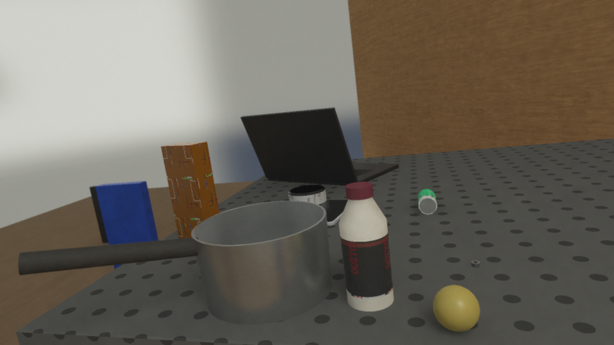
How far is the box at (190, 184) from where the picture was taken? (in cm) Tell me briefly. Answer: 69.7cm from the camera.
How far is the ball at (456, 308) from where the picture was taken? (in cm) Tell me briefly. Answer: 36.5cm from the camera.
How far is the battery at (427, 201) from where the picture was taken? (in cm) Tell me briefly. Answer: 72.2cm from the camera.
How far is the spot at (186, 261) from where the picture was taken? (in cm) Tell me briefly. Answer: 65.0cm from the camera.
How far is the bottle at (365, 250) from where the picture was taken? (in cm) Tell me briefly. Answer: 42.2cm from the camera.
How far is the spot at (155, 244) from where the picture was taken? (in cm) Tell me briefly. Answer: 43.9cm from the camera.
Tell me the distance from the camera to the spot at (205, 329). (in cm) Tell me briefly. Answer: Roughly 44.1cm from the viewpoint.
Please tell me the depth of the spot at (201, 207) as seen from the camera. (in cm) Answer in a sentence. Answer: I'd say 69.4cm.
